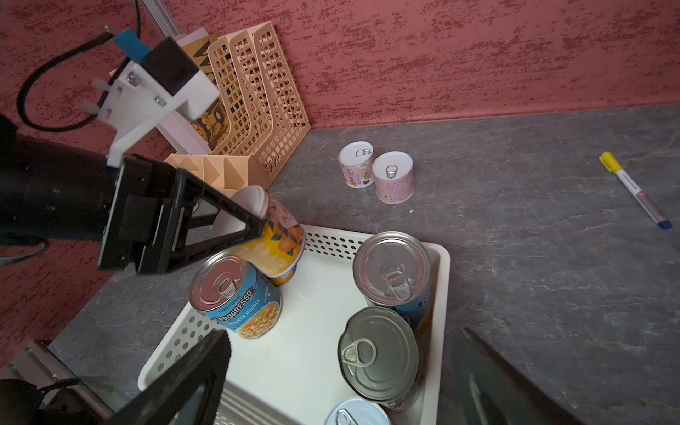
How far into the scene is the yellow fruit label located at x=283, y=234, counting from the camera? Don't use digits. nine inches
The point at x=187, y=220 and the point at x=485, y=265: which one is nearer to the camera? the point at x=187, y=220
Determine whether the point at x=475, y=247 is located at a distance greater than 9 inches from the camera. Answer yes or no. yes
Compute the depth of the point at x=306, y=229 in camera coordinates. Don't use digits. fifteen inches
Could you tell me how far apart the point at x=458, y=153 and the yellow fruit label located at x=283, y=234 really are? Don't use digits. seventeen inches
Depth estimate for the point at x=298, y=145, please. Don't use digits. twenty-eight inches
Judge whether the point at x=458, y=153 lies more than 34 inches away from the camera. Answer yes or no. no
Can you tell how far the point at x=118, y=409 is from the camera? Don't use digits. fourteen inches
